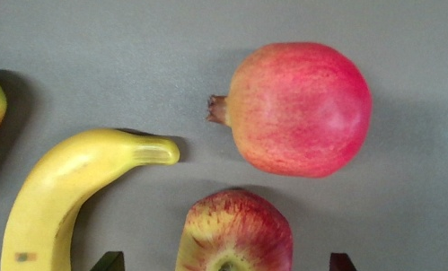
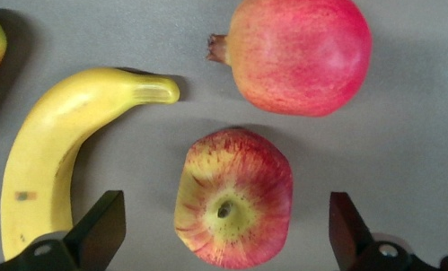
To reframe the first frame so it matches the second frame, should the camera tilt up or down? down
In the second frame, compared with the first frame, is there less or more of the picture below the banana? more
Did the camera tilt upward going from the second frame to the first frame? yes
